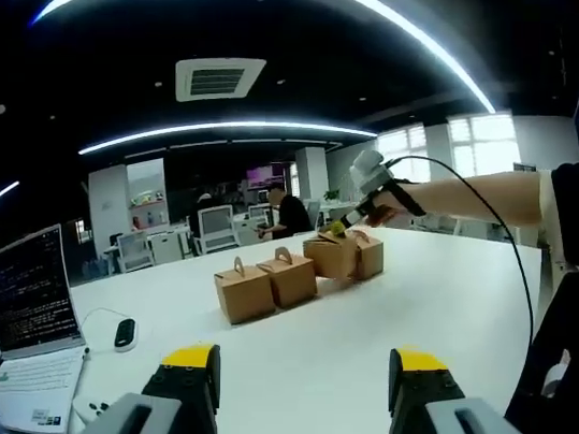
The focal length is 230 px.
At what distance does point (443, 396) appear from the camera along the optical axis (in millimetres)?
46

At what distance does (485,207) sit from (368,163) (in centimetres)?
22.6

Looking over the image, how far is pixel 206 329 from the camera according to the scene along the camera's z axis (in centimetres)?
37.9

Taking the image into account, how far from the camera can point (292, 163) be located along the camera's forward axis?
6.401m

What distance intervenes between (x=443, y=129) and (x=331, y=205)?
10.247 ft

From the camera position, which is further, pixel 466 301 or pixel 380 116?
pixel 380 116

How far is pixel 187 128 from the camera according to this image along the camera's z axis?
344.8cm

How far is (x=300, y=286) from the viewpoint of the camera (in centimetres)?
46.1

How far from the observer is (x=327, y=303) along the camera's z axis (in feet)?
1.446

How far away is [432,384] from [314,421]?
0.595ft

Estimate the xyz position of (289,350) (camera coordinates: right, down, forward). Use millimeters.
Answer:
(-2, 199, 299)

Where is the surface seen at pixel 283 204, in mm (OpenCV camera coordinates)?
(-77, -147, 2721)

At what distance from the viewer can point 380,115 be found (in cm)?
415.0

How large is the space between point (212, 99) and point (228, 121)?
0.926 meters

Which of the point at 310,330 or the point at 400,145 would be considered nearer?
the point at 310,330

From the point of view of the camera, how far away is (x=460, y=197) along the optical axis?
1.009 feet

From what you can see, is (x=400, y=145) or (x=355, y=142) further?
(x=355, y=142)
